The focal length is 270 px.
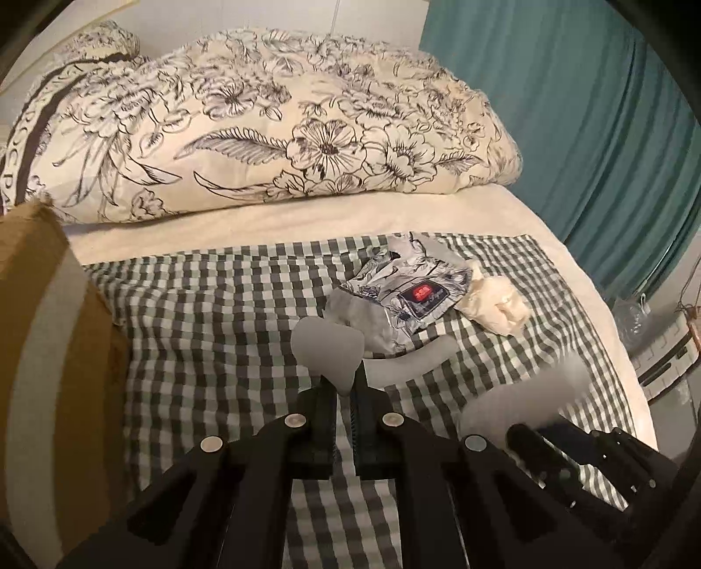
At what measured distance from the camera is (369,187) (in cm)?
36.2

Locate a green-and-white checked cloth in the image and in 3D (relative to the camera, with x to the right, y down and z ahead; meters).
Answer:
[210, 315], at (-0.112, 0.013, 0.216)

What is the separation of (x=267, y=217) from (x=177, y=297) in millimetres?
155

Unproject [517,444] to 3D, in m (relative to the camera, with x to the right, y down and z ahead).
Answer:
(0.099, 0.080, 0.110)

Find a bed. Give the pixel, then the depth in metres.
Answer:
[307, 219], 0.324 metres

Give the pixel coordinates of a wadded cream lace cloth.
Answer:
[495,302]

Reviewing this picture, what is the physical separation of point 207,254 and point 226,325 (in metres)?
0.098

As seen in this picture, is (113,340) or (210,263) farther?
(210,263)

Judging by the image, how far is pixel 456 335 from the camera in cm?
23.4

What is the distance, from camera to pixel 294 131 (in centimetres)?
28.3

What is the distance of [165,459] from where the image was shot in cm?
13.8

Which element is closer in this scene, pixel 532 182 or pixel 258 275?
pixel 258 275

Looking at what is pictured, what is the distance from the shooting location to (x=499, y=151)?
41.9 cm

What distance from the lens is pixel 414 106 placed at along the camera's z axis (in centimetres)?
35.1

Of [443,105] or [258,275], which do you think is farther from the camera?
[443,105]

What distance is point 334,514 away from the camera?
0.444 feet

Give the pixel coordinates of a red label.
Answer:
(422, 293)

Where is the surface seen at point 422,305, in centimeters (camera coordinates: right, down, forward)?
(6.0, 0.4, 19.0)

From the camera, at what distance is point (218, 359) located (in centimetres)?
19.4

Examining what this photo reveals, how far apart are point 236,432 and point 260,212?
0.262 m

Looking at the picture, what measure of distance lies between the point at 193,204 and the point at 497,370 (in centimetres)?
38.6
